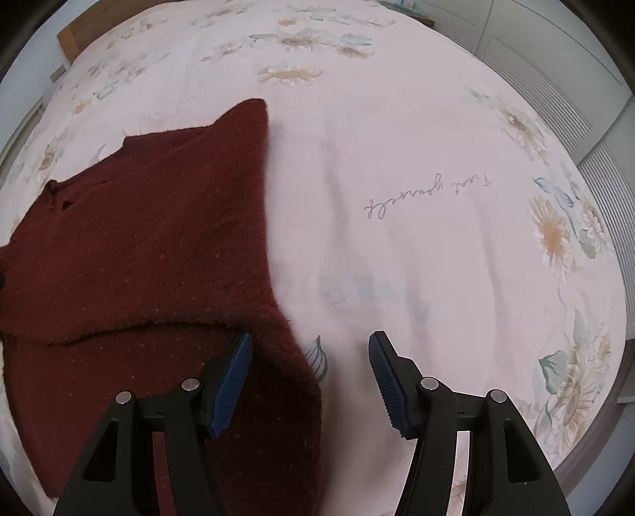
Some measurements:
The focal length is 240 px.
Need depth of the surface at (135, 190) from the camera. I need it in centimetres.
16.7 centimetres
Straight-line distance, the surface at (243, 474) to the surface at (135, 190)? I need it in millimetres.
234 millimetres
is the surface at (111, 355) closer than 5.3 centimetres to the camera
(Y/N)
N
